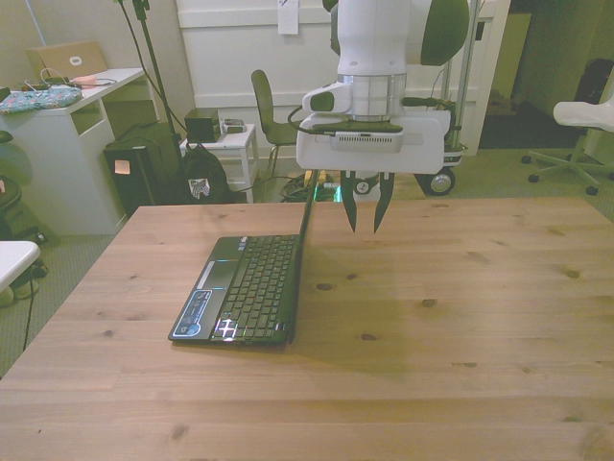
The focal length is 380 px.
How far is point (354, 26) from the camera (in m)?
0.424
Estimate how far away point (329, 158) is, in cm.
52.3
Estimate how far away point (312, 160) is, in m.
0.529
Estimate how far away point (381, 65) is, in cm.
43.6
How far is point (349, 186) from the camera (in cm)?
54.3
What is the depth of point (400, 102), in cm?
46.6
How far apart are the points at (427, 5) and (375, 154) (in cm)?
19.3
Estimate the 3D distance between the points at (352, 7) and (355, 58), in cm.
5.2
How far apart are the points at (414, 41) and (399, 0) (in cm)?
9.4
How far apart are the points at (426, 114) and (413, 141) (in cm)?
3.6
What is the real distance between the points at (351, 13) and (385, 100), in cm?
10.1
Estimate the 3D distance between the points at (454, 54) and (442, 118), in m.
0.105
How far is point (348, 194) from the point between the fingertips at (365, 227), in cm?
6.3
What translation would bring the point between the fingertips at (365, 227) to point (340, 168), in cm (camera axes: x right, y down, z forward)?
-4.2, -8.2, -4.6
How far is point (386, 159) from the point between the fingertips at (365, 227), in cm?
11.7
